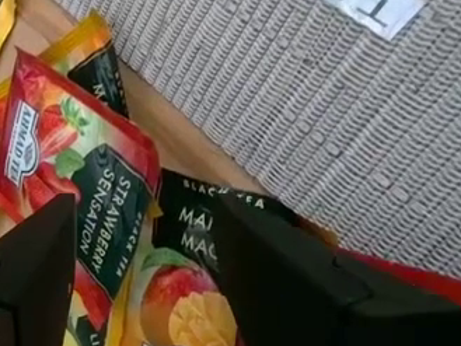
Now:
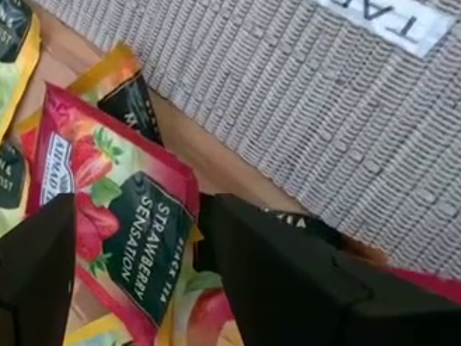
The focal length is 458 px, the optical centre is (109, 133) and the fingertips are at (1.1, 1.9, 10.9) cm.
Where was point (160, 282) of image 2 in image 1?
[117, 256]
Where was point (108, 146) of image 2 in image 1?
[75, 116]
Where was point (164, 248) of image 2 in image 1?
[123, 222]
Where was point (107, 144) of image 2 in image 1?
[73, 115]
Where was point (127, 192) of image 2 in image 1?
[90, 164]
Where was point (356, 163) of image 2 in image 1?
[317, 145]
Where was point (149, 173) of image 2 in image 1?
[113, 145]
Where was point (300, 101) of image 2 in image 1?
[267, 80]
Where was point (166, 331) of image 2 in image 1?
[121, 305]
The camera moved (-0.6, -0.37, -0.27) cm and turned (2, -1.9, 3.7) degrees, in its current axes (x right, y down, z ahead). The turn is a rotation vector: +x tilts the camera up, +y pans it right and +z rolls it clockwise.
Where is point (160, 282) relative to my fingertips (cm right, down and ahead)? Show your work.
Same point in image 1: (117, 256)
Lens distortion: small
Corrected for the turn = (117, 256) rotated by (-2, 1.9, -3.7) degrees = (141, 272)
Parallax in x = 141 − 160 = -19 px
Pixels from centre = 141 − 109 = 32 px
Depth = (focal length × move right − pixels from centre × move ahead) ÷ parallax = (458 × (-0.6) − 32 × (-0.27)) ÷ (-19) = (-274.8 − (-8.64)) ÷ (-19) = -266.16 ÷ (-19) = 14.0 cm
Right of the camera = (x − centre x) × depth ÷ focal length = (160 − 109) × 14.0 ÷ 458 = 1.6 cm
Down from the camera = (y − centre y) × depth ÷ focal length = (282 − 133) × 14.0 ÷ 458 = 4.6 cm
Offset = (right, down, depth) − fingertips = (1.6, 4.6, 14.0) − (1.1, 1.9, 10.9) = (0.5, 2.7, 3.1) cm
Between the fingers? no
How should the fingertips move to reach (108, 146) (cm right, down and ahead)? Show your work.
Same point in image 1: (75, 116)
Lens distortion: small
Corrected for the turn = (75, 116) rotated by (-2, 1.9, -3.7) degrees = (90, 134)
Parallax in x = 90 − 108 = -18 px
Pixels from centre = 90 − 109 = -19 px
Depth = (focal length × move right − pixels from centre × move ahead) ÷ parallax = (458 × (-0.6) − (-19) × (-0.27)) ÷ (-18) = (-274.8 − 5.13) ÷ (-18) = -279.93 ÷ (-18) = 15.6 cm
Right of the camera = (x − centre x) × depth ÷ focal length = (108 − 109) × 15.6 ÷ 458 = 0.0 cm
Down from the camera = (y − centre y) × depth ÷ focal length = (146 − 133) × 15.6 ÷ 458 = 0.4 cm
Offset = (right, down, depth) − fingertips = (0.0, 0.4, 15.6) − (1.1, 1.9, 10.9) = (-1.1, -1.5, 4.7) cm
Between the fingers? no
